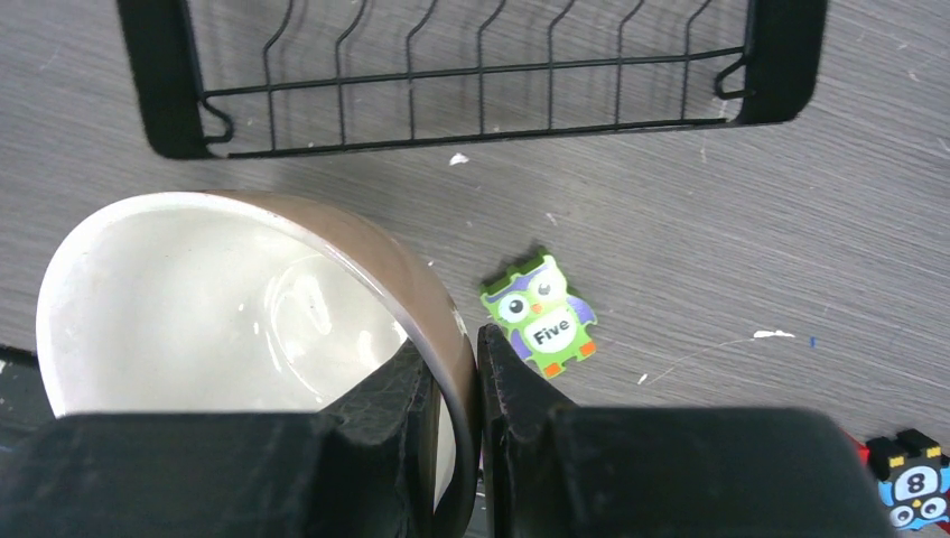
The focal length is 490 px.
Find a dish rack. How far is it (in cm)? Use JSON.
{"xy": [288, 77], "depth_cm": 26.0}
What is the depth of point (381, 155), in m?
0.273
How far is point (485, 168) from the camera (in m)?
0.278
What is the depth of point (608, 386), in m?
0.319
